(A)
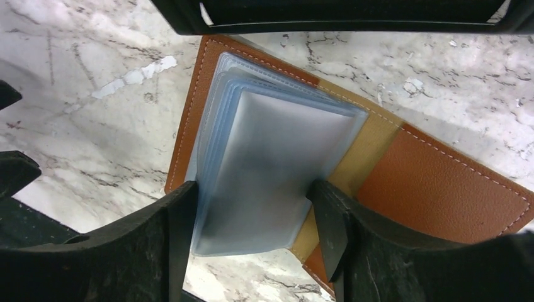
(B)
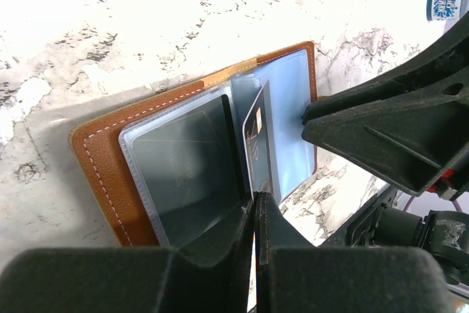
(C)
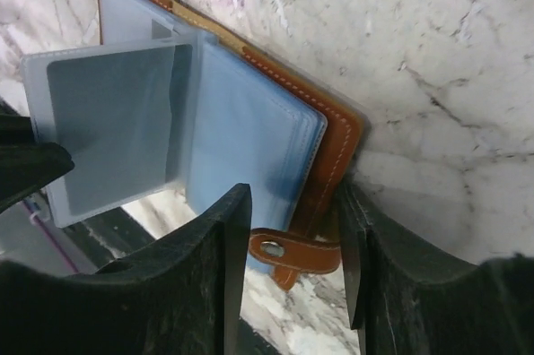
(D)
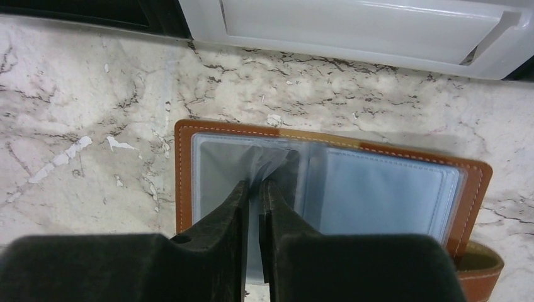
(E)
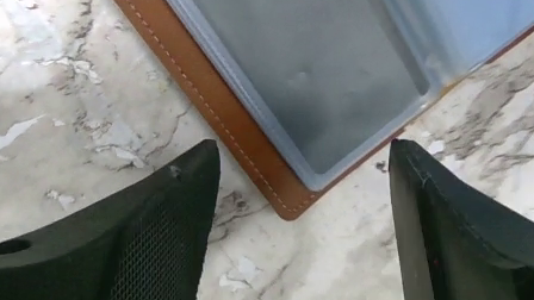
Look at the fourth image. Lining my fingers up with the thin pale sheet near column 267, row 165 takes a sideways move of 6 millimeters right.
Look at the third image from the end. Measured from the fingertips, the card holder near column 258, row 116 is 32 millimeters away.
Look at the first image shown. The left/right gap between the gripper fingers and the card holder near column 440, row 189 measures 90 millimeters right.
